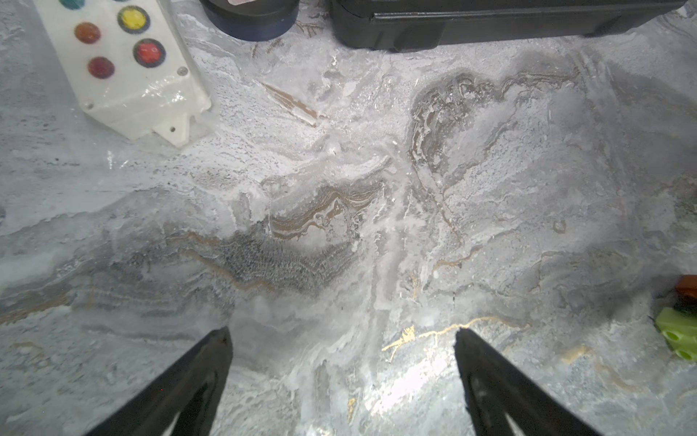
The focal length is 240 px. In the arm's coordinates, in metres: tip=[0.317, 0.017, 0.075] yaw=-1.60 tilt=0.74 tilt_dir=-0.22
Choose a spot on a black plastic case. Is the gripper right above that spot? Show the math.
Black plastic case: at (393, 24)
Going straight down, the gripper lands at: (326, 316)
Error right in the image ≈ 0.041 m
Error up in the image ≈ 0.189 m
Image right, in the arm's axes = (cos(yaw), sin(yaw)) = (cos(-1.60), sin(-1.60)) = (-0.029, -1.000)
Image up, in the arm's axes = (-sin(yaw), cos(yaw)) = (1.000, -0.029)
Move = error right × image right + error up × image up = 0.041 × (-0.029, -1.000) + 0.189 × (1.000, -0.029) = (0.188, -0.046) m
Target = tip + move = (0.317, 0.017) + (0.188, -0.046) = (0.505, -0.029) m
Distance to move = √(0.188² + (-0.046)²) = 0.194 m
Lined up (within 0.02 m)? 0.194 ≥ 0.02, so no
